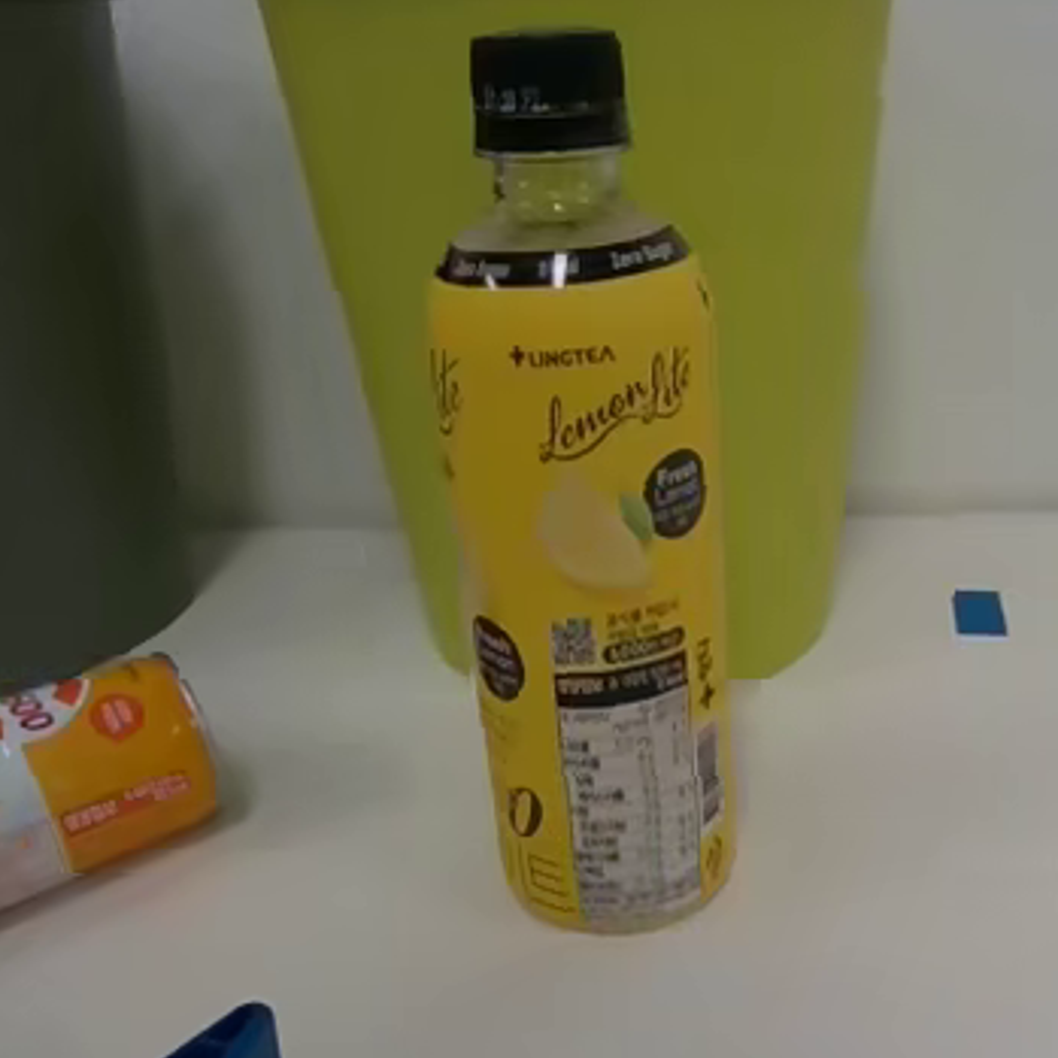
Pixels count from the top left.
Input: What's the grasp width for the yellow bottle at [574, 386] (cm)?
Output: 5.8 centimetres
